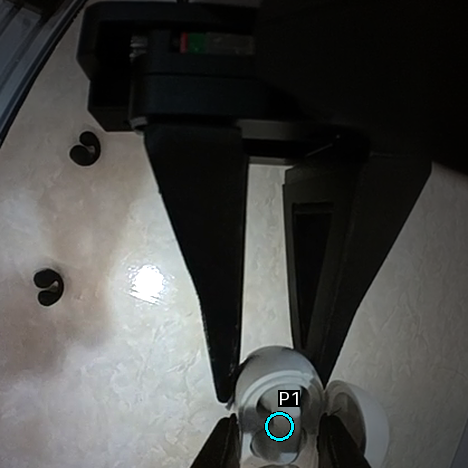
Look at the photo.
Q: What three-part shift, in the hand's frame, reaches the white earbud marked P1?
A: For the jaws to reach the white earbud marked P1, they need to travel 0 millimeters right, 4 millimeters up and 0 millimeters back.
